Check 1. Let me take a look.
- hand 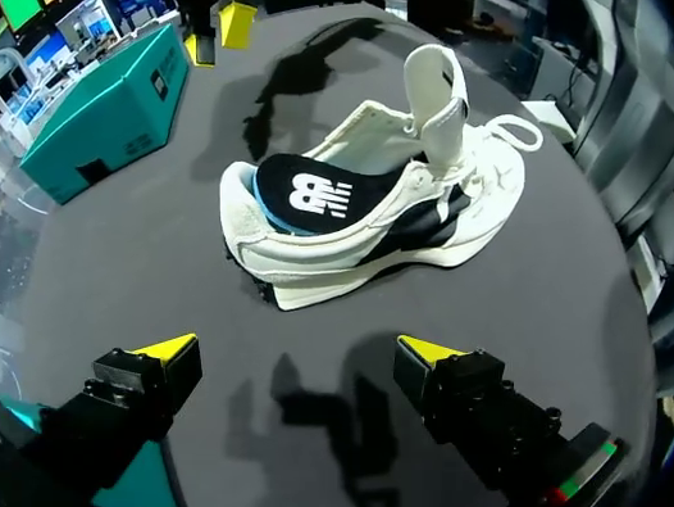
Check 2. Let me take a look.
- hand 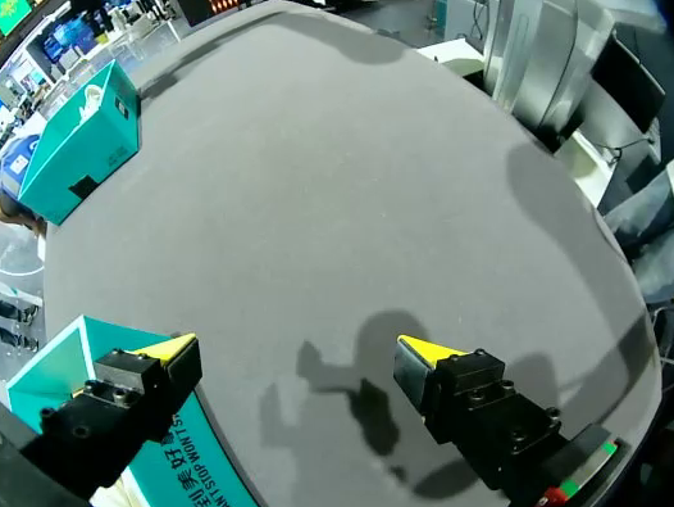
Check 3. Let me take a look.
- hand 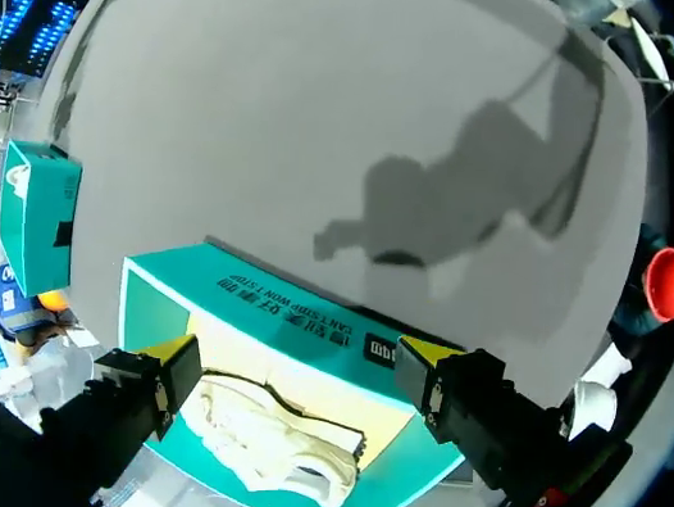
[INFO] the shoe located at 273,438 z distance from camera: 28cm
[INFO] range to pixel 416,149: 28cm
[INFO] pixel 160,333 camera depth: 29cm
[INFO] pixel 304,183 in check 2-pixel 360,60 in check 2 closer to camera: Pixel 304,183 in check 2
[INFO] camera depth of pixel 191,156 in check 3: 32cm
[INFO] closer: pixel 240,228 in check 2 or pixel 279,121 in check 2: Pixel 240,228 in check 2
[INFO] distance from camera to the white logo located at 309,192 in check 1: 17cm
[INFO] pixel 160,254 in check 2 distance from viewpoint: 32cm
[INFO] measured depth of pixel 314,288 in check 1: 21cm
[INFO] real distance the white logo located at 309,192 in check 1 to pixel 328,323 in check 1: 11cm
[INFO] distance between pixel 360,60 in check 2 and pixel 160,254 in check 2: 50cm
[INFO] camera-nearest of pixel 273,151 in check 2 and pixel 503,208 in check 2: Pixel 503,208 in check 2
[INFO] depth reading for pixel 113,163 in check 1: 32cm
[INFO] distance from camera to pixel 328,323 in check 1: 22cm
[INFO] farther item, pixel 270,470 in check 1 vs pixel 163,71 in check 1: Pixel 163,71 in check 1
